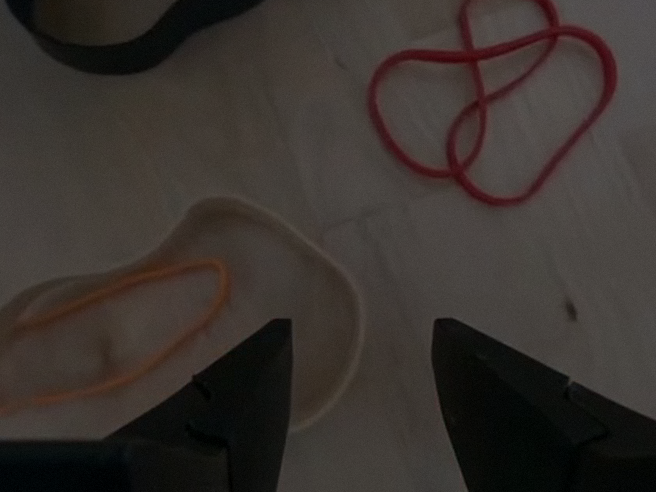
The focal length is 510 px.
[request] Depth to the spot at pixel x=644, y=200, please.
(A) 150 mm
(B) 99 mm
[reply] A
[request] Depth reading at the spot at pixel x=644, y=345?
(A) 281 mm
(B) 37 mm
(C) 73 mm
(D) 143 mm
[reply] D
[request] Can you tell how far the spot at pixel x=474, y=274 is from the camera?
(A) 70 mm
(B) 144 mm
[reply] B
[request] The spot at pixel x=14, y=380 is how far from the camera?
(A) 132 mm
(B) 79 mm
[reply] A
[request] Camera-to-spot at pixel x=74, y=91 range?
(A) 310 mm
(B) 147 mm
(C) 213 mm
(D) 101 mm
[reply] B
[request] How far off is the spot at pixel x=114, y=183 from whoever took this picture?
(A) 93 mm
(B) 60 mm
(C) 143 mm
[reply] C
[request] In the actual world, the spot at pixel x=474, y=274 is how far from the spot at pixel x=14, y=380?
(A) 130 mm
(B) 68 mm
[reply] A
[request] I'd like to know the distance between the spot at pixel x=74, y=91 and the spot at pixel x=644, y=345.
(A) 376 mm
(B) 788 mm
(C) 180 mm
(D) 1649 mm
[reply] C
